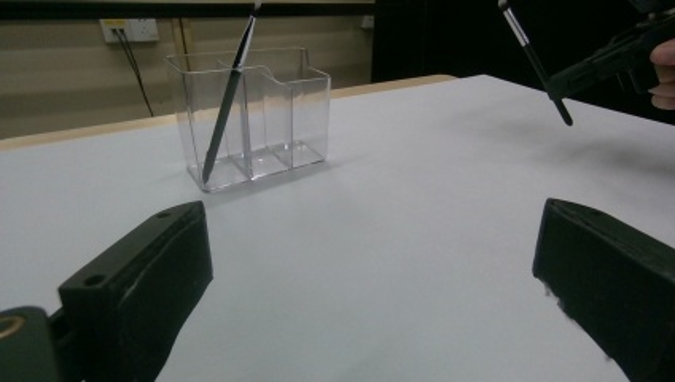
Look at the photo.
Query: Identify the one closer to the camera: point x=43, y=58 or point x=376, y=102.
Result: Pretty sure it's point x=376, y=102.
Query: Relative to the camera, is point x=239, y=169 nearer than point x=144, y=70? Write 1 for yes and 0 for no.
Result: 1
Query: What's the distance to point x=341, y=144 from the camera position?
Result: That's 0.393m.
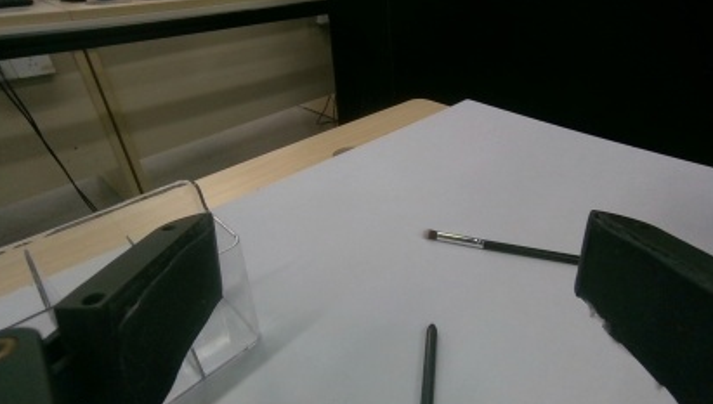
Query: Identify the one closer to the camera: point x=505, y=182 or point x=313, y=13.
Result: Pretty sure it's point x=505, y=182.
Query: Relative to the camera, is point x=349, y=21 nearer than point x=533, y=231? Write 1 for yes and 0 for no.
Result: 0
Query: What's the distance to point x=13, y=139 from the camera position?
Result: That's 1.091m.
